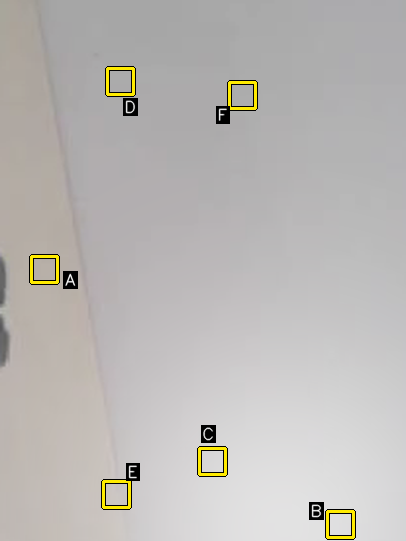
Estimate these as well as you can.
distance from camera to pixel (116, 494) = 69.1 cm
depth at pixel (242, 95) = 71.2 cm
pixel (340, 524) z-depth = 63.3 cm
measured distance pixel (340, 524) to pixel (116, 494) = 16.4 cm
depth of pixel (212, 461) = 67.5 cm
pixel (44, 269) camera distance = 67.8 cm
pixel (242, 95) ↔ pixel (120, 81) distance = 10.5 cm
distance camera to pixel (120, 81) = 75.7 cm
